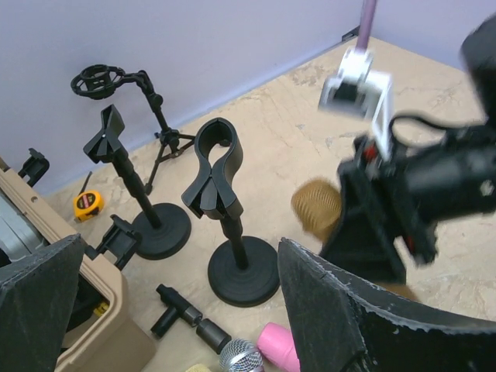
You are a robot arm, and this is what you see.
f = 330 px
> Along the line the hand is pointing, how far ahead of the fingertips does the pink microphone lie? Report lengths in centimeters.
3.5
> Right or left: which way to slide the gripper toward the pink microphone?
right
